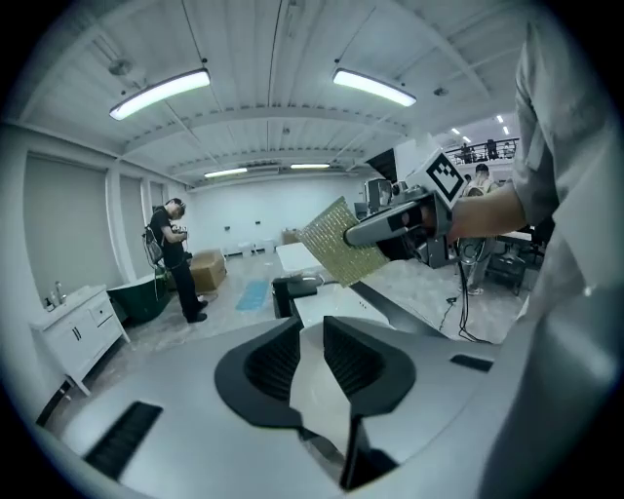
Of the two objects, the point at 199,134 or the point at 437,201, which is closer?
the point at 437,201

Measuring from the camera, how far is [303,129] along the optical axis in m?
2.553

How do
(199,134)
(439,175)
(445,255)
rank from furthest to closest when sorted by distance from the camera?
(199,134)
(445,255)
(439,175)

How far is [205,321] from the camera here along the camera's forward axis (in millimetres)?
1593

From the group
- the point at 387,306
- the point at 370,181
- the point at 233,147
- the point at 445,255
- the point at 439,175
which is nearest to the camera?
the point at 439,175

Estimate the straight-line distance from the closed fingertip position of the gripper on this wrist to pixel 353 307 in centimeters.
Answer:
57.8

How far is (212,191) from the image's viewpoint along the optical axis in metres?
4.280

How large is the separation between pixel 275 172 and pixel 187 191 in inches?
114.91

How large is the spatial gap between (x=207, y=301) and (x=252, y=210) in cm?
350.0

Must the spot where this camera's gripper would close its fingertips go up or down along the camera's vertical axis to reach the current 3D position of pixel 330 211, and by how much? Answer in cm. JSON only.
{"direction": "up", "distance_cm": 10.1}

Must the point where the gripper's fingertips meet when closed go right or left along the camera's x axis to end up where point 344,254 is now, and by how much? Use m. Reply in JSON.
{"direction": "right", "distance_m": 0.040}

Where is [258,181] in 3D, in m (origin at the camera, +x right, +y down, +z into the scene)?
(-1.777, -2.224, 4.646)

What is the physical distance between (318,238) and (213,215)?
5.490 meters

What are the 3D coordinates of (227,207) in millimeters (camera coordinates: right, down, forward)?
(-2820, -1343, 4523)

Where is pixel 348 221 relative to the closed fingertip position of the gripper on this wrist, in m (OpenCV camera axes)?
(0.043, -0.087, 0.085)

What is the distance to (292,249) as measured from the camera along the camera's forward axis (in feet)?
8.656

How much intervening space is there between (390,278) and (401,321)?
213.7 centimetres

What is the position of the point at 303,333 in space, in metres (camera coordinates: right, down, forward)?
(-0.020, 0.241, 0.370)

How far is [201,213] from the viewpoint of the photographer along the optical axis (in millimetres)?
4298

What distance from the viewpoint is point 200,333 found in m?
1.361

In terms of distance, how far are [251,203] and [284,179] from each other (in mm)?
1402

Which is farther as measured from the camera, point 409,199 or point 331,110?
point 331,110

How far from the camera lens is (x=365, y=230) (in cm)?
17.7

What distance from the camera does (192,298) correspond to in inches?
62.93

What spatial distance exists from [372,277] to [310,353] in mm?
2390

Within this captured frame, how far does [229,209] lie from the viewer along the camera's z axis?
455.1 centimetres

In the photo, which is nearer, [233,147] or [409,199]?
[409,199]
